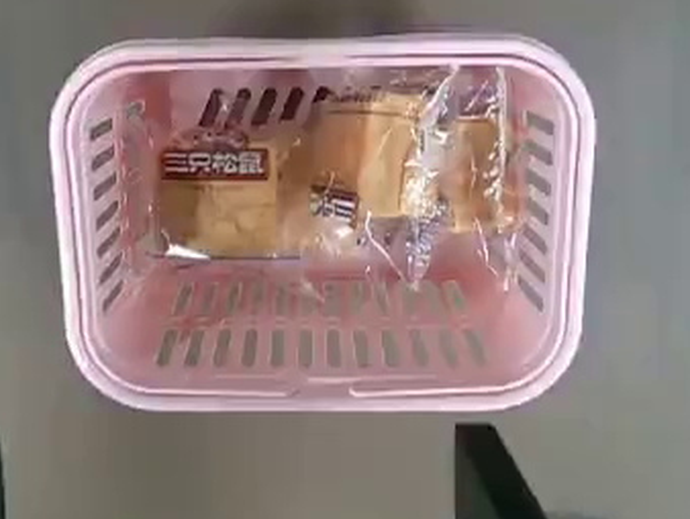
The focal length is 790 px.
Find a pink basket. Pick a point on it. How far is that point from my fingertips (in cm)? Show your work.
Where the fingertips would meet: pixel (234, 432), depth ~ 15.6 cm
Pink basket: pixel (168, 334), depth ~ 48.8 cm
Ahead = object depth - fingertip depth = 48.8 - 15.6 = 33.2 cm
Right of the fingertips ~ -5.9 cm
Down from the fingertips ~ 5.6 cm
Straight-line distance = sqrt(ahead**2 + right**2 + down**2) = sqrt(33.2**2 + (-5.9)**2 + 5.6**2) = 34.2 cm
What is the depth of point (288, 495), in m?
0.614
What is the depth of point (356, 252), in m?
0.547
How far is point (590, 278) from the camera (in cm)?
56.6
